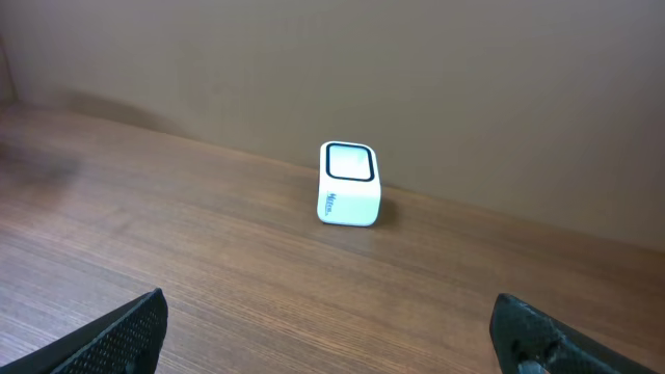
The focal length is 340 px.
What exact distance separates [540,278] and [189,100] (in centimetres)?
69.0

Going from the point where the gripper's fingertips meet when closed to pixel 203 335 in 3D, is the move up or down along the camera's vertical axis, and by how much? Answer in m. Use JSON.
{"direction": "down", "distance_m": 0.097}

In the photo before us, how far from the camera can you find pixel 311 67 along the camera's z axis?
0.590 m

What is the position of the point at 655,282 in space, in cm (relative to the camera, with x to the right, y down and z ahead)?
(44.9, 13.2, 46.0)

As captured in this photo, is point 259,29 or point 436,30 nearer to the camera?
point 436,30

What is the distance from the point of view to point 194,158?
0.646 meters

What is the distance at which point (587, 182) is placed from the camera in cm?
52.9

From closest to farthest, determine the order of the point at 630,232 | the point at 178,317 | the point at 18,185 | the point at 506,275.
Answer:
the point at 178,317
the point at 506,275
the point at 18,185
the point at 630,232

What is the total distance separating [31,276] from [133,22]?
0.537 m

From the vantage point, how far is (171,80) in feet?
2.258

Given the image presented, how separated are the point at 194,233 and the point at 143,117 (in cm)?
45.5

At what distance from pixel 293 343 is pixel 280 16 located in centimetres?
51.0

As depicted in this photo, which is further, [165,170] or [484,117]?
[165,170]

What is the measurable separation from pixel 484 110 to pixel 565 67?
11.8 centimetres

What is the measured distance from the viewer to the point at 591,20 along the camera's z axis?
447 mm

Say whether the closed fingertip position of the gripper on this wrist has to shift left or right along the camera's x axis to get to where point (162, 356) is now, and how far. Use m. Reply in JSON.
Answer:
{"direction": "left", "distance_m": 0.136}

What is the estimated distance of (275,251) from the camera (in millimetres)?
418

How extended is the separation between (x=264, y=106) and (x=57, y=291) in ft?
1.434

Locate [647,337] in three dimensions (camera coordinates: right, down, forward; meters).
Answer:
(0.348, 0.165, 0.366)

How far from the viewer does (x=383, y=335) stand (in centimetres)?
32.3

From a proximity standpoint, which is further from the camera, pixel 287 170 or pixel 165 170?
pixel 287 170

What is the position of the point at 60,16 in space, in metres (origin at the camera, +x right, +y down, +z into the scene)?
(-0.568, -0.360, 0.707)

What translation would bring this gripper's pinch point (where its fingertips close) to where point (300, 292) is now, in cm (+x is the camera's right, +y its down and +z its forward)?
(-3.0, 7.9, 26.5)

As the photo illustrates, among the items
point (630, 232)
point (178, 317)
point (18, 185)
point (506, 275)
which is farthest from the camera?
point (630, 232)

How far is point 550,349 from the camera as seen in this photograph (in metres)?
0.070

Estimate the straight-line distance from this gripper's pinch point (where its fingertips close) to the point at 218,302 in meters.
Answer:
0.272

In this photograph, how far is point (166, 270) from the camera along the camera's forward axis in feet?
1.190
